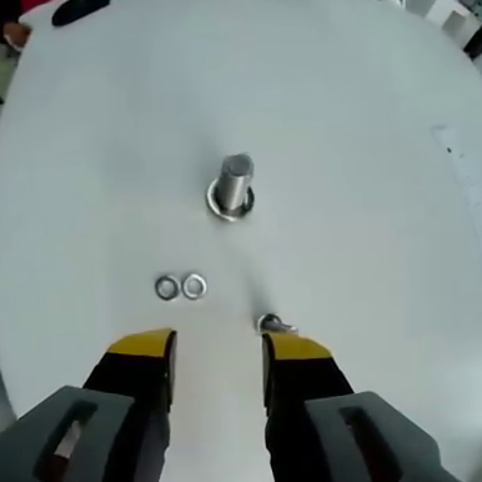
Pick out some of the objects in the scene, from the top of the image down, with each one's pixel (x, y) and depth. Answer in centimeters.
metal bolt: [230, 196]; 17.5 cm
silver metal nut: [194, 286]; 19.2 cm
silver metal nut: [166, 287]; 19.1 cm
metal bolt: [271, 322]; 18.0 cm

